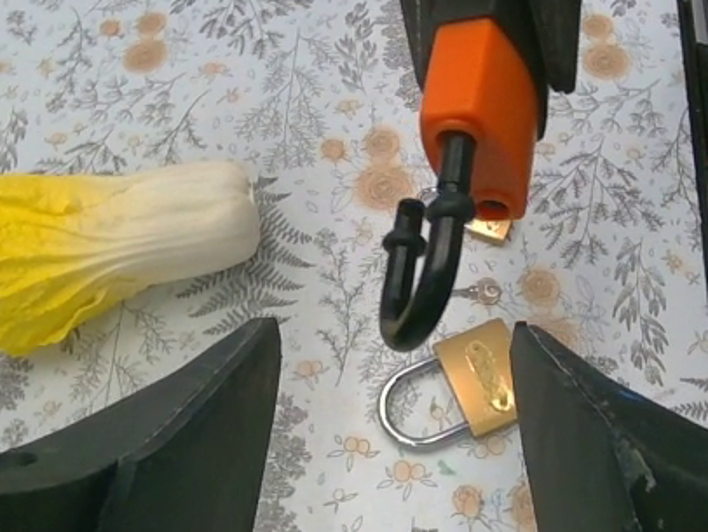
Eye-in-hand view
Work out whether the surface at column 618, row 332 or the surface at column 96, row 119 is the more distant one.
the surface at column 96, row 119
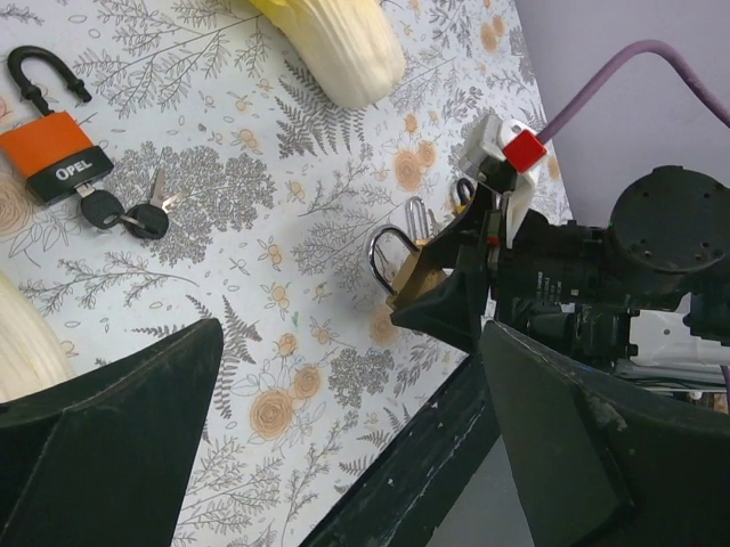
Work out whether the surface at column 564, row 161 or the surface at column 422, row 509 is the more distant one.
the surface at column 564, row 161
